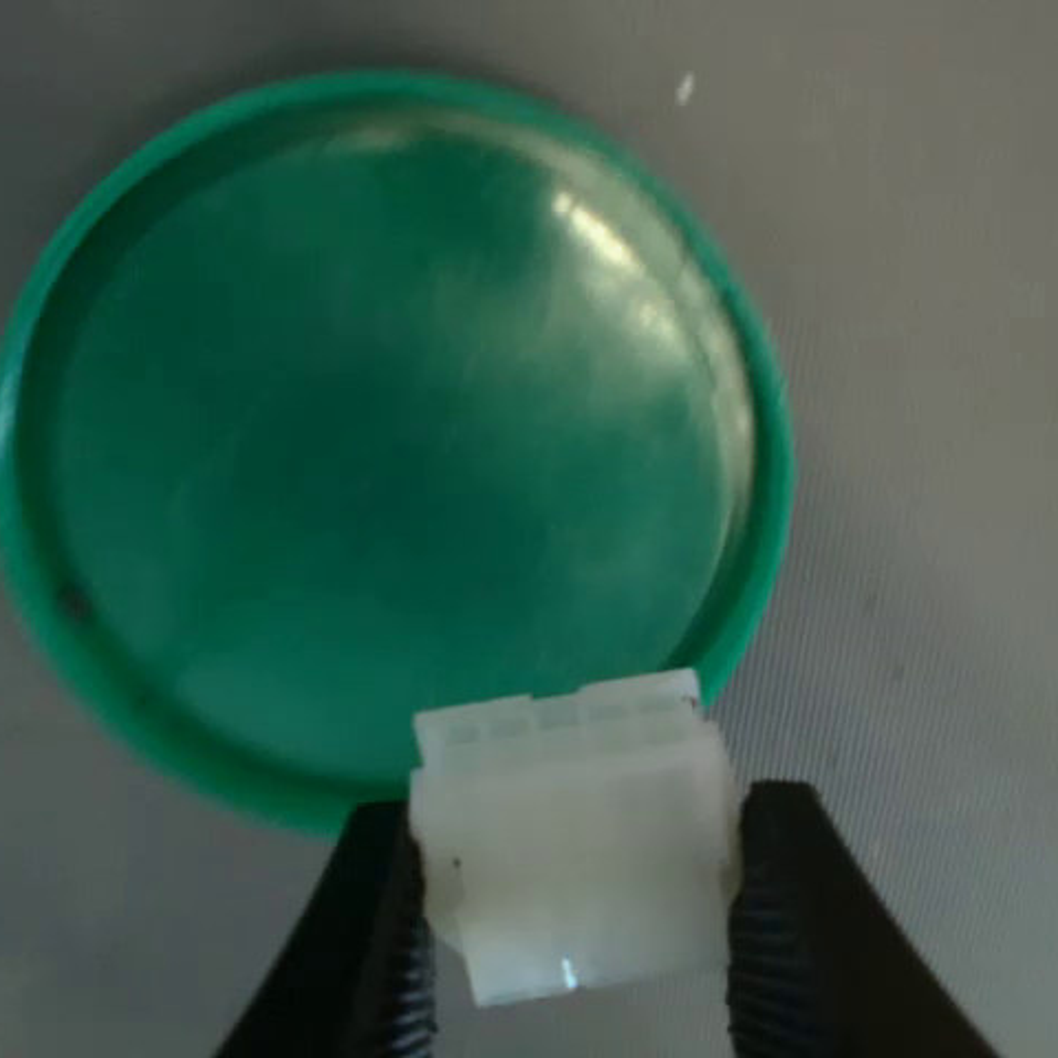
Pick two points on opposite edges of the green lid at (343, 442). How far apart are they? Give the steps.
Real size ≈ 9.2 cm
Edge pixels: (3, 564), (746, 299)
Size in the image = √((746 − 3)² + (564 − 299)²) = 789 px
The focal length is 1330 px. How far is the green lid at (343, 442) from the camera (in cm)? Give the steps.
Distance = focal length × real size ÷ size in the image = 1330 × 9.2 ÷ 789 = 15.5 cm
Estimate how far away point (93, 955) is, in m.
0.18
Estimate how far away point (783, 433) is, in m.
0.16
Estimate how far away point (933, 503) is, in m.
0.16
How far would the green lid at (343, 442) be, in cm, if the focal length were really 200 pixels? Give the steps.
Distance = focal length × real size ÷ size in the image = 200 × 9.2 ÷ 789 = 2.3 cm
